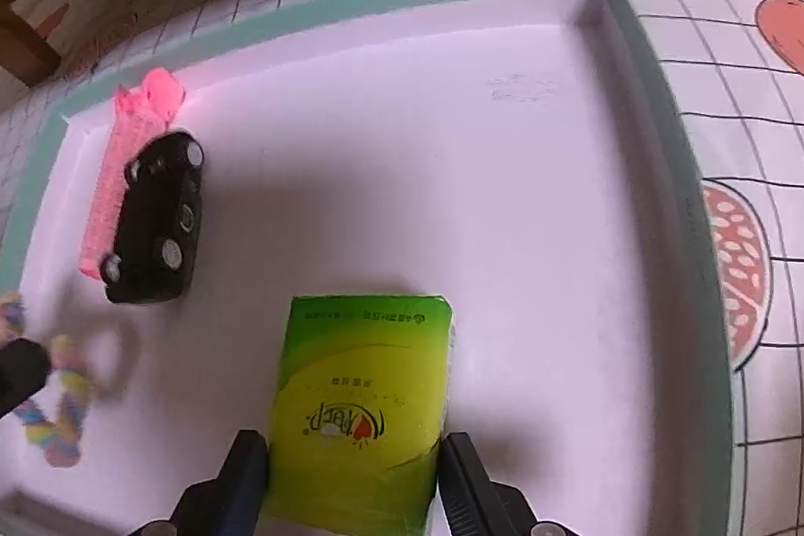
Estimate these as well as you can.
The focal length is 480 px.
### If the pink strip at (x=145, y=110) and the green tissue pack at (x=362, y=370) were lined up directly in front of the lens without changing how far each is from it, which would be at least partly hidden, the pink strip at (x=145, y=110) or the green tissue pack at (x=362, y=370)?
The pink strip.

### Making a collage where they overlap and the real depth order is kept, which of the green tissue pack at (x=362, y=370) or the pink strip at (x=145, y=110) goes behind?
The pink strip.

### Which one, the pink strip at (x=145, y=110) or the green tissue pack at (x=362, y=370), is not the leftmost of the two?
The green tissue pack.

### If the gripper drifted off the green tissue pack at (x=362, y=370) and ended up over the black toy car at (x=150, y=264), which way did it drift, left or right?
Left.

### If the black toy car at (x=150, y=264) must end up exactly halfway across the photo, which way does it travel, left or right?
Right.

